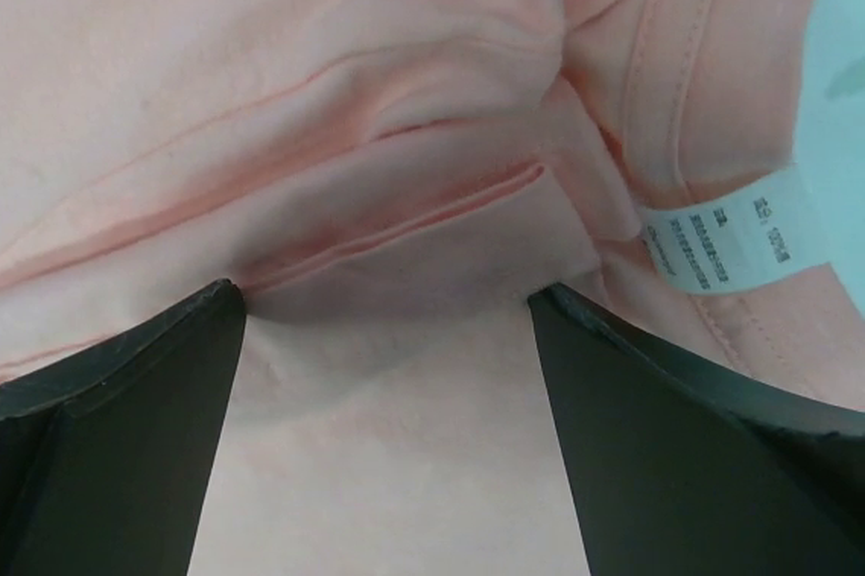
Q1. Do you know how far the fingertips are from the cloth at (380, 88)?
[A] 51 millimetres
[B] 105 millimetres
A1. A

